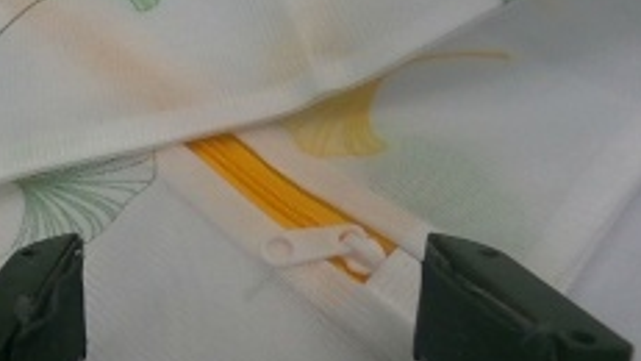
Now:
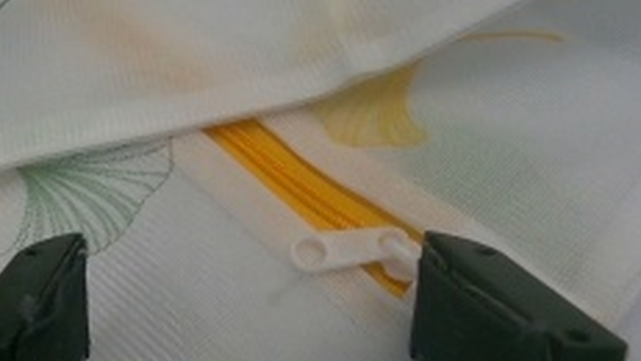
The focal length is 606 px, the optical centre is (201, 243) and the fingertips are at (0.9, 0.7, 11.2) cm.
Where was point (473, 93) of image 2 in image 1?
[428, 107]
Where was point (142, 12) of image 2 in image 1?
[129, 37]
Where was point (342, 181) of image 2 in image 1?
[308, 187]
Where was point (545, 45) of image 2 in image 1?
[493, 63]
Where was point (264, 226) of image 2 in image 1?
[238, 228]
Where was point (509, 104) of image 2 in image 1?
[461, 116]
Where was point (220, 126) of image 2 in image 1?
[199, 140]
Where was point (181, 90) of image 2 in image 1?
[164, 108]
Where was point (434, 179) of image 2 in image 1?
[392, 184]
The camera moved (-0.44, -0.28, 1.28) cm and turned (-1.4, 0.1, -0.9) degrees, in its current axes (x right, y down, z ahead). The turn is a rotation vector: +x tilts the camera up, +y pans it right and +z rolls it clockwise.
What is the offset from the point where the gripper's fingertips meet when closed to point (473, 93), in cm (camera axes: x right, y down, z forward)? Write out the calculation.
Match in image 1: (428, 107)
Lens distortion: small
Corrected for the turn = (428, 107) rotated by (1.4, -0.1, 0.9) degrees = (430, 95)
Shift in x = 430 - 473 = -43 px
Pixels from centre = 430 - 201 = 229 px
Depth = (focal length * move right - pixels from centre * move ahead) / shift = (606 * (-0.44) - 229 * 1.28) / (-43) = (-266.64 - 293.12) / (-43) = -559.76 / (-43) = 13.0 cm
Right of the camera = (x - centre x) * depth / focal length = (473 - 201) * 13.0 / 606 = 5.8 cm
Down from the camera = (y - centre y) * depth / focal length = (93 - 243) * 13.0 / 606 = -3.2 cm
Offset = (right, down, depth) - fingertips = (5.8, -3.2, 13.0) - (0.9, 0.7, 11.2) = (4.9, -3.9, 1.8) cm
Would the fingertips close on that exact spot? no
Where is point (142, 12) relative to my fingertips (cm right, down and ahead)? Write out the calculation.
Match in image 1: (129, 37)
Lens distortion: small
Corrected for the turn = (129, 37) rotated by (1.4, -0.1, 0.9) degrees = (131, 19)
Shift in x = 131 - 142 = -11 px
Pixels from centre = 131 - 201 = -70 px
Depth = (focal length * move right - pixels from centre * move ahead) / shift = (606 * (-0.44) - (-70) * 1.28) / (-11) = (-266.64 - (-89.6)) / (-11) = -177.04 / (-11) = 16.1 cm
Right of the camera = (x - centre x) * depth / focal length = (142 - 201) * 16.1 / 606 = -1.6 cm
Down from the camera = (y - centre y) * depth / focal length = (12 - 243) * 16.1 / 606 = -6.1 cm
Offset = (right, down, depth) - fingertips = (-1.6, -6.1, 16.1) - (0.9, 0.7, 11.2) = (-2.5, -6.8, 4.9) cm
Would the fingertips close on that exact spot? no
